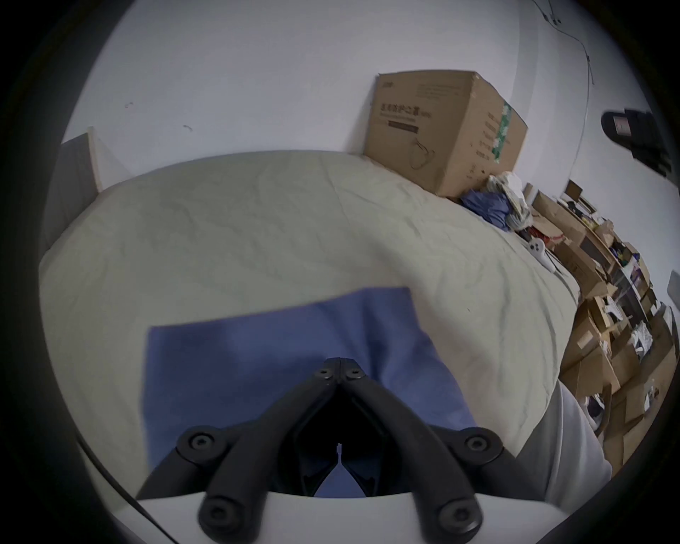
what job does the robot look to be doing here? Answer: probably folding or handling cloth
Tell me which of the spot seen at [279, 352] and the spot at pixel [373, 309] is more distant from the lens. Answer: spot at pixel [373, 309]
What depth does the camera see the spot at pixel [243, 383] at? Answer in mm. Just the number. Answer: 133
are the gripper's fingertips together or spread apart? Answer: together
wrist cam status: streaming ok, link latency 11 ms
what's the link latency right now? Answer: 11 ms
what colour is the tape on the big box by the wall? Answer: green
